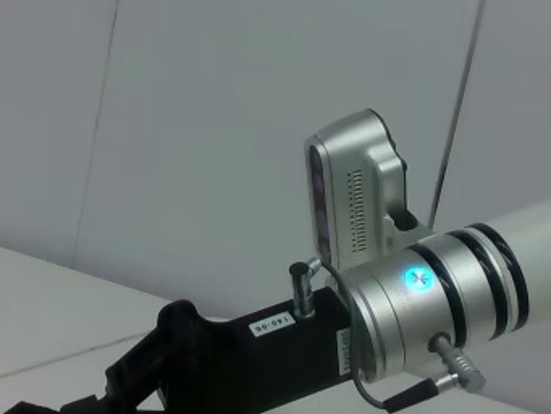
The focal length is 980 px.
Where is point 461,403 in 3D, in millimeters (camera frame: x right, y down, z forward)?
(161, 172, 879)

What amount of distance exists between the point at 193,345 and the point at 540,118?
53.2 cm

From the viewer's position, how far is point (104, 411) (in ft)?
1.54

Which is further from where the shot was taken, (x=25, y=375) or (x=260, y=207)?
(x=260, y=207)

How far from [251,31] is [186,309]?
1.800 ft

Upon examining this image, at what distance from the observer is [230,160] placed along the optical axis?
99.6cm

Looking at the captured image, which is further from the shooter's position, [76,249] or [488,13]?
[76,249]

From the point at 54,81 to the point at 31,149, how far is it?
0.08 m

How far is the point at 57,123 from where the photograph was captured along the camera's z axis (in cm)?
106.1

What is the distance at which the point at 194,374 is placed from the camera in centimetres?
46.1

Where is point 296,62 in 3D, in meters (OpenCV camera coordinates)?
(0.020, -0.141, 0.967)

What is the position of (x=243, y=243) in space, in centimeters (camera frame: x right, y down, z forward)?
(-3.3, 3.7, 99.6)

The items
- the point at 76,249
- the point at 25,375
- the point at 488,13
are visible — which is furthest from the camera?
the point at 76,249

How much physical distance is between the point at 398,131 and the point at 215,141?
0.19 meters

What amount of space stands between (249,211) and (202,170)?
0.215 feet

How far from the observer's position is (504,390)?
91.6 centimetres

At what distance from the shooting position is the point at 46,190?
3.512 ft

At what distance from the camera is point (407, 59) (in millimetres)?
931

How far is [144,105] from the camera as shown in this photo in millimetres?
1025

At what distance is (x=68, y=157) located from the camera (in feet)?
3.47

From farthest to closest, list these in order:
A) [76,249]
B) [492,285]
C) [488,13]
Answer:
[76,249] > [488,13] > [492,285]

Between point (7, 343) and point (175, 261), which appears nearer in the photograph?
point (7, 343)

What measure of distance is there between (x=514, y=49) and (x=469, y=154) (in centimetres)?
10.0
